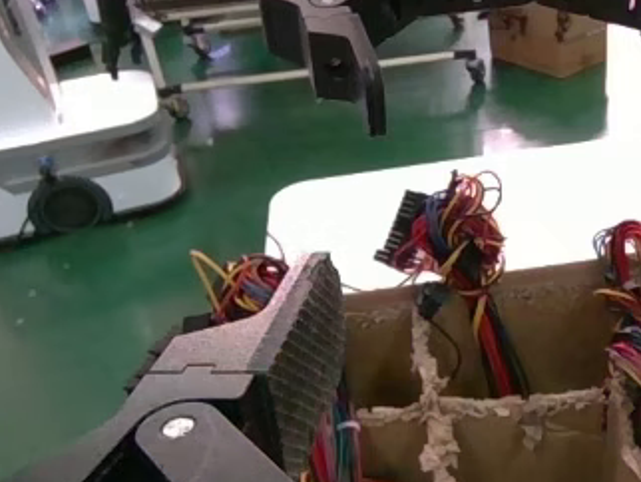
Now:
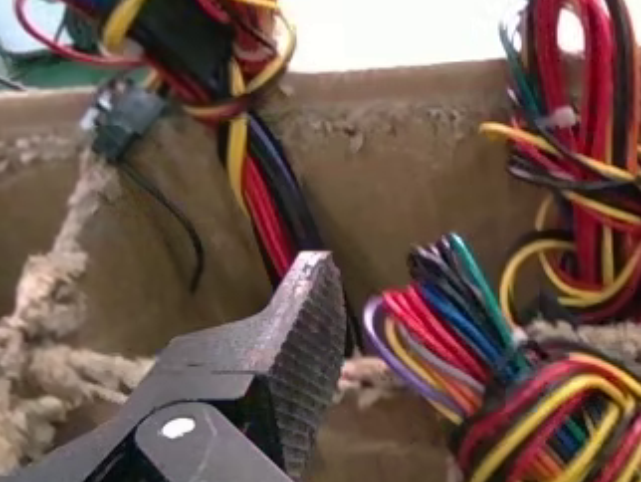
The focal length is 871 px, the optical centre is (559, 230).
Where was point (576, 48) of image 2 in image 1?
[631, 253]
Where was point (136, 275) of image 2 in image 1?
[439, 370]
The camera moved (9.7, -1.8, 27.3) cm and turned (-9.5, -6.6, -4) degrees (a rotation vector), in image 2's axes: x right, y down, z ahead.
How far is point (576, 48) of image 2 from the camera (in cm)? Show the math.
In image 1: (631, 253)
Lens distortion: small
Corrected for the turn = (631, 253) rotated by (9.5, 6.6, 4) degrees = (738, 116)
Shift in x = 738 - 576 = 162 px
Pixels from centre = 738 - 559 = 179 px
Depth = (focal length · move right - pixels from centre · move ahead) / shift = (871 · 9.7 - 179 · 27.3) / 162 = (8448.7 - 4886.7) / 162 = 3562 / 162 = 22.0 cm
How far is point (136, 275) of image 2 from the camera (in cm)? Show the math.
In image 1: (439, 370)
Lens distortion: small
Corrected for the turn = (439, 370) rotated by (9.5, 6.6, 4) degrees = (537, 219)
Shift in x = 537 - 136 = 401 px
Pixels from centre = 537 - 559 = -22 px
Depth = (focal length · move right - pixels from centre · move ahead) / shift = (871 · 9.7 - (-22) · 27.3) / 401 = (8448.7 - (-600.6)) / 401 = 9049.3 / 401 = 22.6 cm
